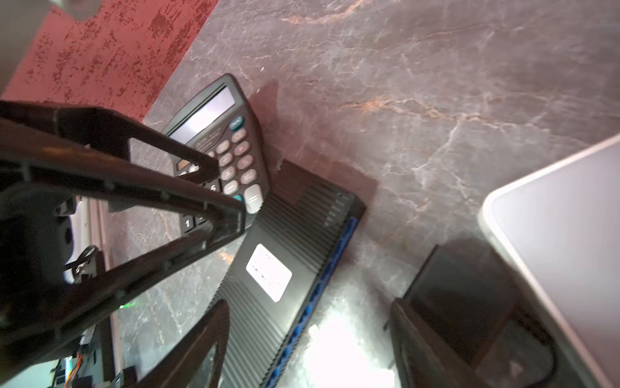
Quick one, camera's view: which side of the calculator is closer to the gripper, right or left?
right

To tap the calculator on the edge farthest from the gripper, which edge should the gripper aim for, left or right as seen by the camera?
left

